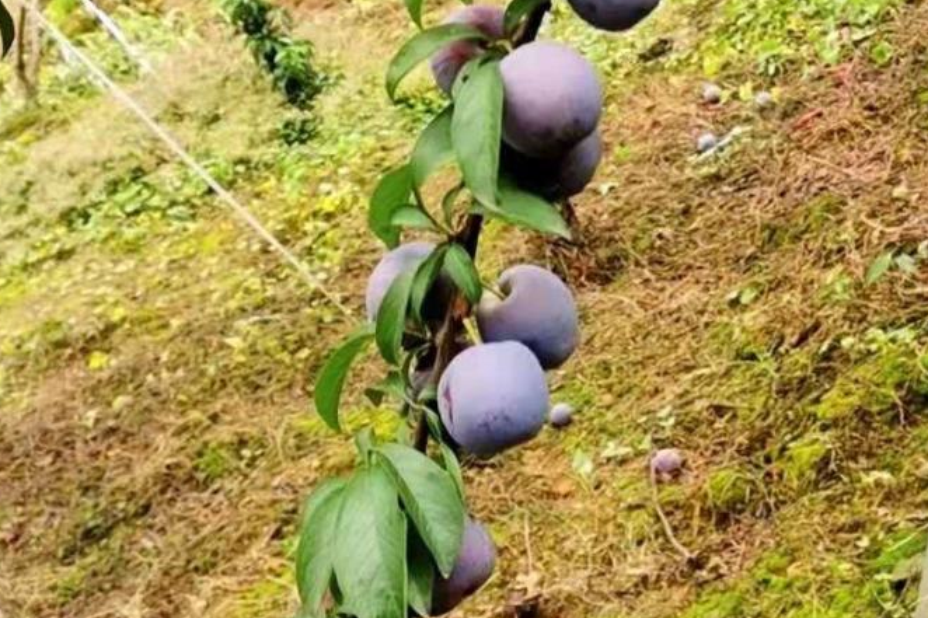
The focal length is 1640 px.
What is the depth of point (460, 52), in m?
0.731
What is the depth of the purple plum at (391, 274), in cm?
76.9
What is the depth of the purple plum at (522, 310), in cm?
77.6
